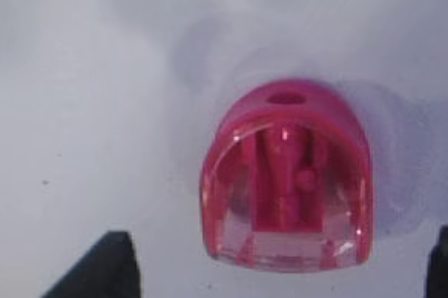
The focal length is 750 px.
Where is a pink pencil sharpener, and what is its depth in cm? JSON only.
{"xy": [286, 175], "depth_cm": 15.5}
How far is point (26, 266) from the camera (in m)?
0.189
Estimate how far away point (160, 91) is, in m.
0.169
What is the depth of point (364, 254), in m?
0.159
